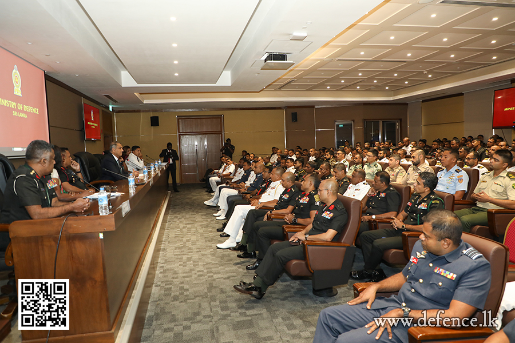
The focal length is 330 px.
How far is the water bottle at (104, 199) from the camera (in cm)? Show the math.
Edges: (103, 187), (102, 215)
Physical span: about 19.7 cm
Span in the image = sqrt((103 - 102)^2 + (215 - 187)^2) = 28 px
Depth = focal length * physical span / span in the image = 330 * 19.7 / 28 = 232.2 cm
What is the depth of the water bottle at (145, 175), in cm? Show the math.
Edges: (144, 166), (146, 182)
Physical span: about 26.7 cm
Span in the image = sqrt((146 - 144)^2 + (182 - 166)^2) = 16 px
Depth = focal length * physical span / span in the image = 330 * 26.7 / 16 = 550.7 cm
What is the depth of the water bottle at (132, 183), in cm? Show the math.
Edges: (131, 173), (132, 193)
Physical span: about 24.0 cm
Span in the image = sqrt((132 - 131)^2 + (193 - 173)^2) = 20 px
Depth = focal length * physical span / span in the image = 330 * 24.0 / 20 = 396.0 cm
